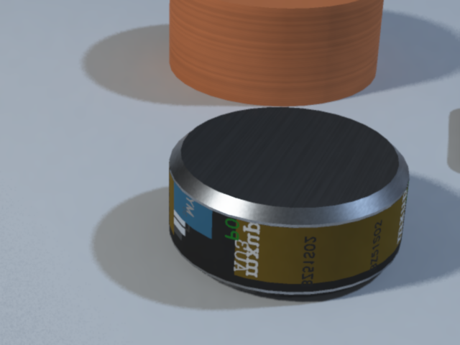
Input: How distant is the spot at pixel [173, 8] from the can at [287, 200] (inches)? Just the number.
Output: 7.5
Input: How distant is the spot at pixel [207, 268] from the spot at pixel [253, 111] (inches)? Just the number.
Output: 2.9
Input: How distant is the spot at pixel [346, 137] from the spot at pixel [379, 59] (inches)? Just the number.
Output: 6.7
